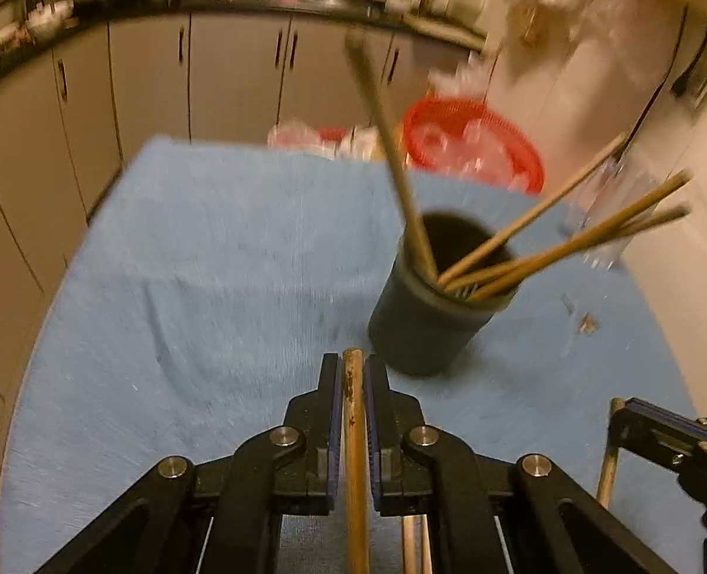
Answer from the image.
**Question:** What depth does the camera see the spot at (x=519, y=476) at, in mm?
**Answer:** 66 mm

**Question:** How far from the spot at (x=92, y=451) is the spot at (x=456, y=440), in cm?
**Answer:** 22.8 cm

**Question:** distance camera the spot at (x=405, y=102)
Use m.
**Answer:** 1.272 m

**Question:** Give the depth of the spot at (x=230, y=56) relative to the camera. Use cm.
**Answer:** 106.9 cm

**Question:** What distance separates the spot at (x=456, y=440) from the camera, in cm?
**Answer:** 7.9 cm

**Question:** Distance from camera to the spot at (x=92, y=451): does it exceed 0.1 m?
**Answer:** yep

